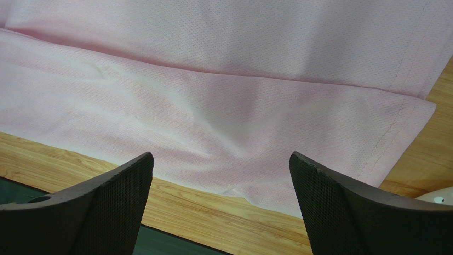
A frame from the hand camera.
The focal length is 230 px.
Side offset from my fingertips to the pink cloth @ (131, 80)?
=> Left 0.075 m
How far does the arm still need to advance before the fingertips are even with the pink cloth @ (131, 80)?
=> 0.065 m
